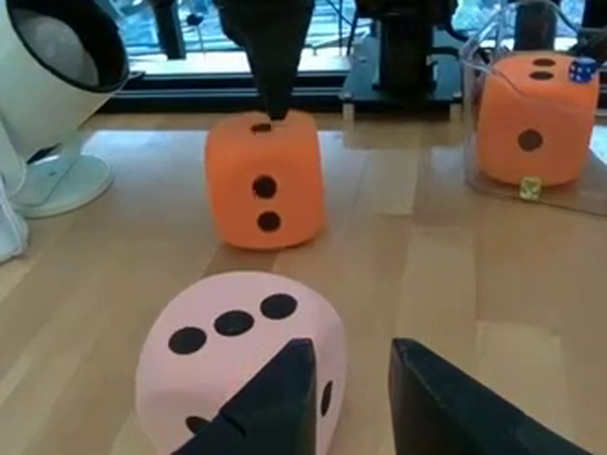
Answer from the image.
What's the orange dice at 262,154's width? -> 3.3 inches
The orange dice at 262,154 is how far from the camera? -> 16.3 inches
